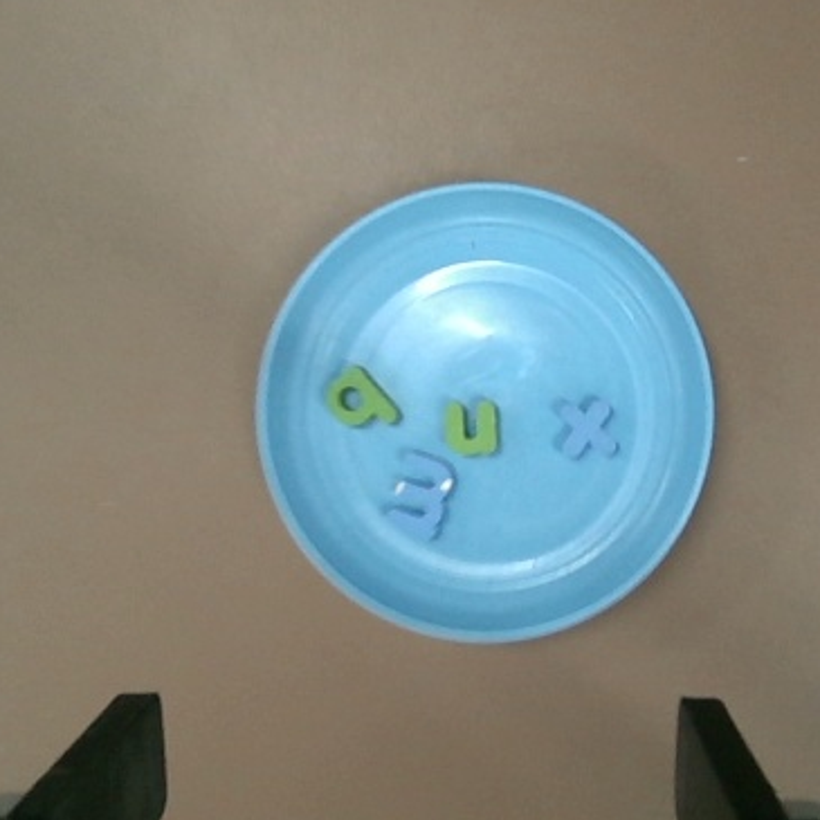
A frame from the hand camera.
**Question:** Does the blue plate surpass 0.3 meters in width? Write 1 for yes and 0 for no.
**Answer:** 0

